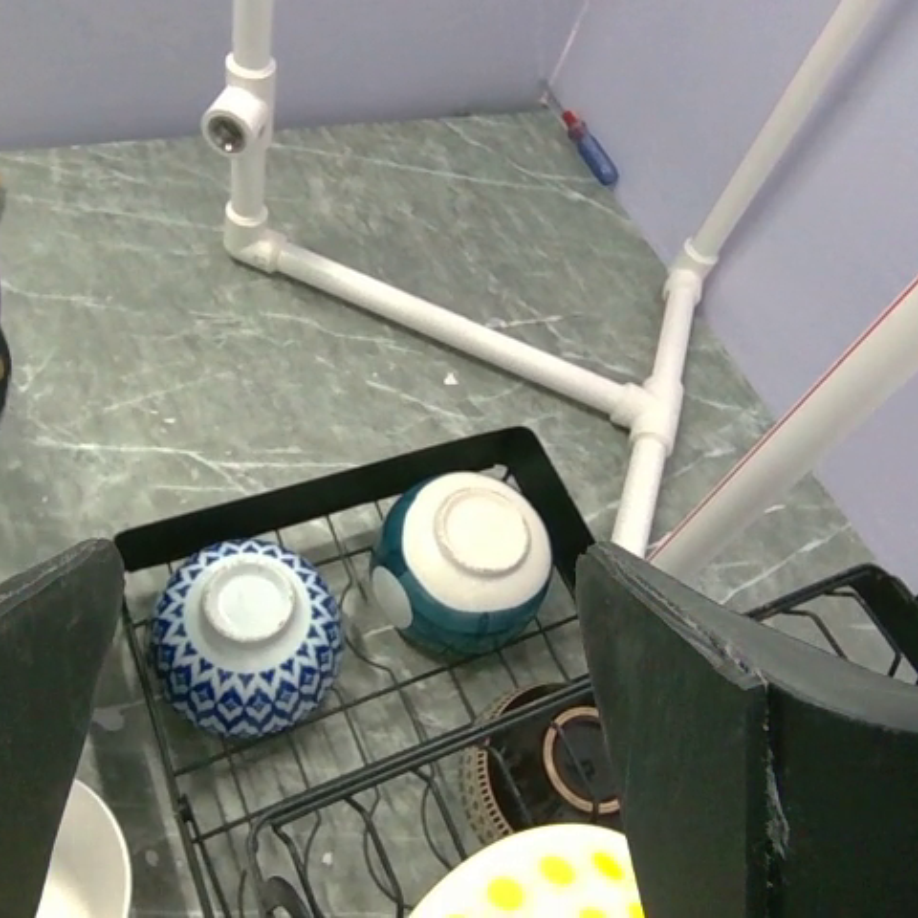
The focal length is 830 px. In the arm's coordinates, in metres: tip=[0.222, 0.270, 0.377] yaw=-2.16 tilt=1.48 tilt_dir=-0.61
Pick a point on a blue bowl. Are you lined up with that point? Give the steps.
Blue bowl: at (463, 544)
Going straight down, the gripper lands at: (247, 870)
Error right in the image ≈ 0.107 m
Error up in the image ≈ 0.164 m
Image right, in the arm's axes = (cos(yaw), sin(yaw)) = (cos(-2.16), sin(-2.16)) = (-0.556, -0.831)
Image up, in the arm's axes = (-sin(yaw), cos(yaw)) = (0.831, -0.556)
Move = error right × image right + error up × image up = 0.107 × (-0.556, -0.831) + 0.164 × (0.831, -0.556) = (0.077, -0.180) m
Goal = tip + move = (0.222, 0.270) + (0.077, -0.180) = (0.299, 0.090) m
Distance to move = √(0.077² + (-0.180)²) = 0.196 m
Lined up (within 0.02 m)? 0.196 ≥ 0.02, so no
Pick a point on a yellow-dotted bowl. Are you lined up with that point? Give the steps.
Yellow-dotted bowl: at (553, 871)
Going straight down, the gripper lands at: (247, 870)
Error right in the image ≈ 0.072 m
Error up in the image ≈ -0.035 m
Image right, in the arm's axes = (cos(yaw), sin(yaw)) = (cos(-2.16), sin(-2.16)) = (-0.556, -0.831)
Image up, in the arm's axes = (-sin(yaw), cos(yaw)) = (0.831, -0.556)
Move = error right × image right + error up × image up = 0.072 × (-0.556, -0.831) + (-0.035) × (0.831, -0.556) = (-0.069, -0.040) m
Goal = tip + move = (0.222, 0.270) + (-0.069, -0.040) = (0.153, 0.230) m
Distance to move = √((-0.069)² + (-0.040)²) = 0.080 m
Lined up (within 0.02 m)? 0.080 ≥ 0.02, so no
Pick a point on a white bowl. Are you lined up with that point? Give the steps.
White bowl: at (92, 874)
Going straight down, the gripper lands at: (247, 870)
Error right in the image ≈ -0.076 m
Error up in the image ≈ -0.007 m
Image right, in the arm's axes = (cos(yaw), sin(yaw)) = (cos(-2.16), sin(-2.16)) = (-0.556, -0.831)
Image up, in the arm's axes = (-sin(yaw), cos(yaw)) = (0.831, -0.556)
Move = error right × image right + error up × image up = -0.076 × (-0.556, -0.831) + (-0.007) × (0.831, -0.556) = (0.036, 0.067) m
Goal = tip + move = (0.222, 0.270) + (0.036, 0.067) = (0.258, 0.337) m
Distance to move = √(0.036² + 0.067²) = 0.076 m
Lined up (within 0.02 m)? 0.076 ≥ 0.02, so no
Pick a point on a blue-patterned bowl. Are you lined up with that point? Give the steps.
Blue-patterned bowl: at (243, 626)
Going straight down, the gripper lands at: (247, 870)
Error right in the image ≈ -0.015 m
Error up in the image ≈ 0.107 m
Image right, in the arm's axes = (cos(yaw), sin(yaw)) = (cos(-2.16), sin(-2.16)) = (-0.556, -0.831)
Image up, in the arm's axes = (-sin(yaw), cos(yaw)) = (0.831, -0.556)
Move = error right × image right + error up × image up = -0.015 × (-0.556, -0.831) + 0.107 × (0.831, -0.556) = (0.097, -0.047) m
Goal = tip + move = (0.222, 0.270) + (0.097, -0.047) = (0.319, 0.223) m
Distance to move = √(0.097² + (-0.047)²) = 0.108 m
Lined up (within 0.02 m)? 0.108 ≥ 0.02, so no
